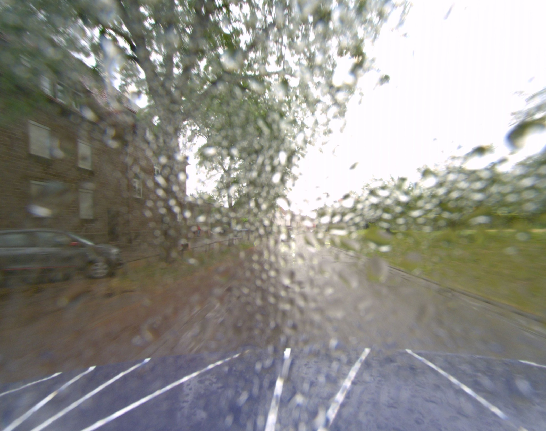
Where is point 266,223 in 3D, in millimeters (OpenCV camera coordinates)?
(-890, 1582, 41850)

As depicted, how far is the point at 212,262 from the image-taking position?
10925 mm

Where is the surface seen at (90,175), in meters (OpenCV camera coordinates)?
(-12.05, -2.61, 16.73)

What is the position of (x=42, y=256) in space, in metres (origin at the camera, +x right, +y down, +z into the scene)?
(-6.15, 1.12, 6.70)

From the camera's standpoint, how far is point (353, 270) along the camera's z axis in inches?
351

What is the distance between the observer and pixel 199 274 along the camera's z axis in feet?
27.3

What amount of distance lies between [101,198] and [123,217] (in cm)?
253

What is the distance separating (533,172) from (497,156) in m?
5.91

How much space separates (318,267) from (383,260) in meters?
4.27

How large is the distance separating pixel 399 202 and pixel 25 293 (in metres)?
21.3

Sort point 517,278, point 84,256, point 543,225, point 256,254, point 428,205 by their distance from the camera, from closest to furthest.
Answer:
1. point 517,278
2. point 84,256
3. point 428,205
4. point 256,254
5. point 543,225

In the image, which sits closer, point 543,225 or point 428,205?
point 428,205

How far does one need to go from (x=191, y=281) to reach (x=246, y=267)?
2.97 metres

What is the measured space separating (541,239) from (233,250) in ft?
52.4

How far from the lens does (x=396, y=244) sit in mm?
14231

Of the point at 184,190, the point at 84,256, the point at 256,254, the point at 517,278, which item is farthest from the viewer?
the point at 184,190

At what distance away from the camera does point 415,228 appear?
25.0 m

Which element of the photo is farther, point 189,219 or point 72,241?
point 189,219

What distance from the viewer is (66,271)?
6967 mm

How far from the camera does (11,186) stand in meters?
12.3

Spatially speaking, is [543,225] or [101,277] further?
[543,225]

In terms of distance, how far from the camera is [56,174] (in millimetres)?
14519

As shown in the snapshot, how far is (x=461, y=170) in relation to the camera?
35.2 ft
